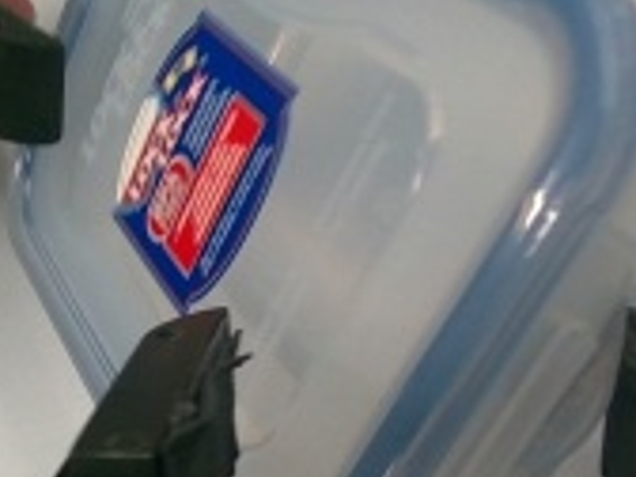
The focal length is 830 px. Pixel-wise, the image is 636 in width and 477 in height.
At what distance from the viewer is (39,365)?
0.216 m

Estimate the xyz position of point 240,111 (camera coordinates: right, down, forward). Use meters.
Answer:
(-0.011, -0.017, 0.117)

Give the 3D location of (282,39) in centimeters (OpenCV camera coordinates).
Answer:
(-0.5, -2.6, 11.1)

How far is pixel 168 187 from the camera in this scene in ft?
0.438

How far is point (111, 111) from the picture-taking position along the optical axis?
15.9cm

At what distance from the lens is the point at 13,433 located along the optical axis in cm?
20.8

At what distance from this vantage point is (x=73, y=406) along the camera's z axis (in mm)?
201

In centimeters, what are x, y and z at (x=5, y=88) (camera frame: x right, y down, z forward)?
(-5.4, -2.6, 14.8)

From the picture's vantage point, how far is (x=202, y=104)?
127 millimetres

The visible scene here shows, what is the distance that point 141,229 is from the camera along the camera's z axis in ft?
0.464

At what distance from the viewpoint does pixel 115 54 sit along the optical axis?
160mm

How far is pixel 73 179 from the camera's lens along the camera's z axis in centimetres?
17.0
